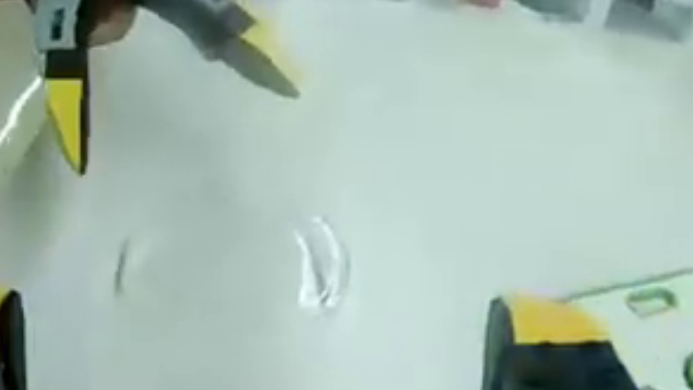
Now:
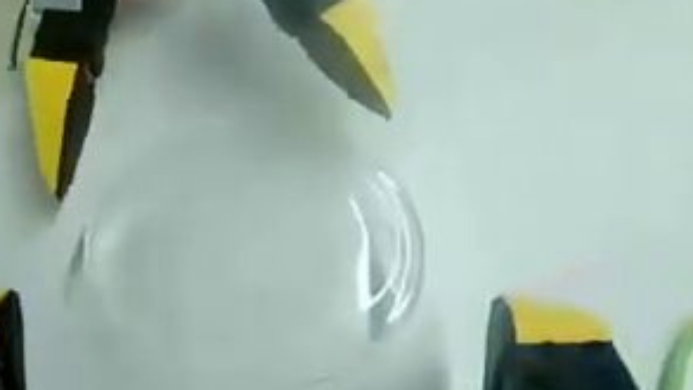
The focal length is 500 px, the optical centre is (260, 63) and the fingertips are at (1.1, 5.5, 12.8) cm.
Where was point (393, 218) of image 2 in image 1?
[324, 242]
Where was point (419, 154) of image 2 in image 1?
[337, 192]
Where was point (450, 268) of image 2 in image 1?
[365, 280]
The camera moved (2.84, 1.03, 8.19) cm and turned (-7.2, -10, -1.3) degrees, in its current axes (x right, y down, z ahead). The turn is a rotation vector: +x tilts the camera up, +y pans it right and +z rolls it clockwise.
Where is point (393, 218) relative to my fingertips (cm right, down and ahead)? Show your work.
Match in image 1: (324, 242)
Lens distortion: too large to triangulate
Depth by eye ~ 16.8 cm
Right of the camera ~ 4.8 cm
Down from the camera ~ 5.6 cm
From the fingertips = (right, down, depth) - fingertips = (4.8, 5.6, 16.8) - (1.1, 5.5, 12.8) = (3.7, 0.1, 4.0) cm
Between the fingers? no
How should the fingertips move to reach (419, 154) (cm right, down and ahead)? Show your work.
Match in image 1: (337, 192)
Lens distortion: too large to triangulate
Depth by eye ~ 19.6 cm
Right of the camera ~ 6.6 cm
Down from the camera ~ 3.8 cm
From the fingertips = (right, down, depth) - fingertips = (6.6, 3.8, 19.6) - (1.1, 5.5, 12.8) = (5.5, -1.7, 6.8) cm
Between the fingers? no
